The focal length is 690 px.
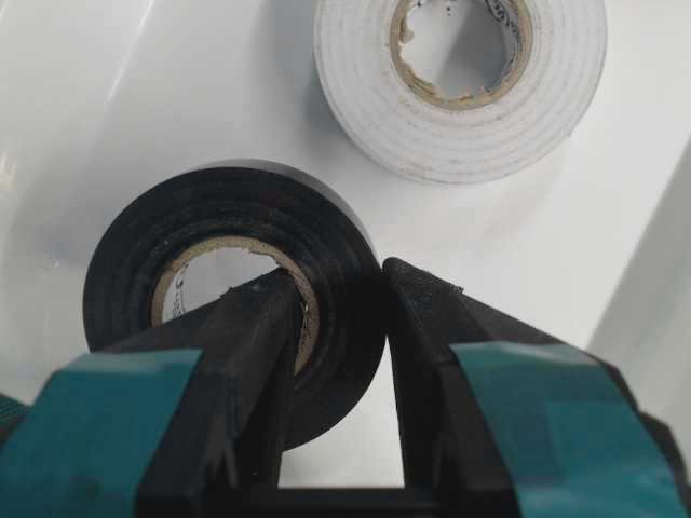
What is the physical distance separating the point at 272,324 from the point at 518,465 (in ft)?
0.18

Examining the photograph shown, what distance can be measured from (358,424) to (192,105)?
107 millimetres

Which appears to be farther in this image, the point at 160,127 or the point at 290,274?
the point at 160,127

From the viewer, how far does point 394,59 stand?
182 millimetres

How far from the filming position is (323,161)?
204mm

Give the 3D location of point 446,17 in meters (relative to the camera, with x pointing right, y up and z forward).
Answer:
(0.031, 0.066, 0.192)

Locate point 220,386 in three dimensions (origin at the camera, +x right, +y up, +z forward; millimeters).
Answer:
(-14, -16, 80)

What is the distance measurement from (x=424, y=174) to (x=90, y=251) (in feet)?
0.33

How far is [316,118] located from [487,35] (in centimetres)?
5.4

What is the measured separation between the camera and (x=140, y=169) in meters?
0.20

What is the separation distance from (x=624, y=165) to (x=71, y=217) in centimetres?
16.5

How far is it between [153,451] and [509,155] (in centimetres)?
13.9

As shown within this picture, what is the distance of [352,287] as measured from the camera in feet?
0.46

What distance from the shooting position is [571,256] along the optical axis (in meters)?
0.21

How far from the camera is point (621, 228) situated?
205 mm

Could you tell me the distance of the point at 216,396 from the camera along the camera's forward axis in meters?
0.08

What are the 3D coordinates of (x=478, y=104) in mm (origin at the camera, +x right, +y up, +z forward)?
(38, 40, 183)

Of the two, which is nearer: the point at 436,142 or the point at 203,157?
the point at 436,142

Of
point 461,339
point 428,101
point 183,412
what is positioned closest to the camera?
point 183,412

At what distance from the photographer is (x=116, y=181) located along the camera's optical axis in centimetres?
20.4

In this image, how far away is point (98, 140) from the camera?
0.663 ft

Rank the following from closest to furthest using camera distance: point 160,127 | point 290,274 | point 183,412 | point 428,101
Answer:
point 183,412 < point 290,274 < point 428,101 < point 160,127

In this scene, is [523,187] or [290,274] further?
[523,187]
